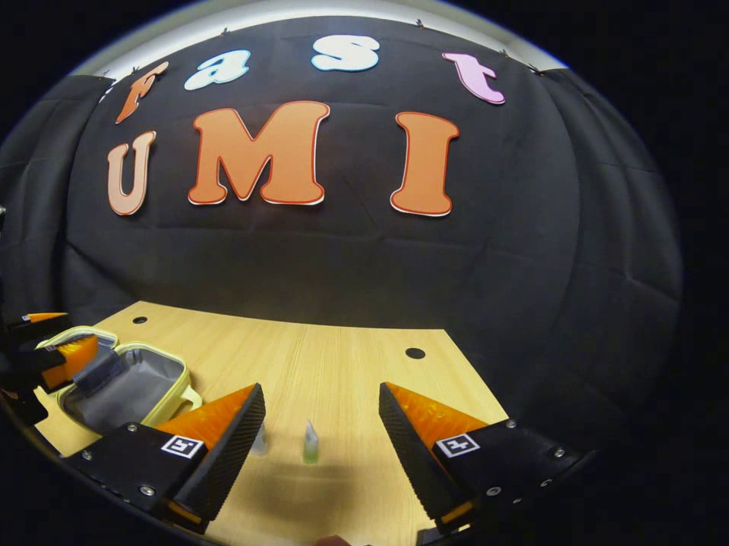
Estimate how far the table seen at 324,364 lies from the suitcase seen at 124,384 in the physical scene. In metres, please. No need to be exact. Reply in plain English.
The suitcase seen at 124,384 and the table seen at 324,364 are 0.45 m apart.

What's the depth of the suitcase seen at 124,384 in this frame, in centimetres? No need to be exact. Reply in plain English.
The distance between the lens and the suitcase seen at 124,384 is 26 cm.

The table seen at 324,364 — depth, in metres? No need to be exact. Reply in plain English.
The z-distance from the camera to the table seen at 324,364 is 0.53 m.

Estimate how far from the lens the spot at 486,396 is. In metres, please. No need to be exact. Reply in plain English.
The spot at 486,396 appears at a camera distance of 0.46 m.

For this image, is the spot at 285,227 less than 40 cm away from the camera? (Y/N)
N.

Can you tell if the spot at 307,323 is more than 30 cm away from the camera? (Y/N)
Y.

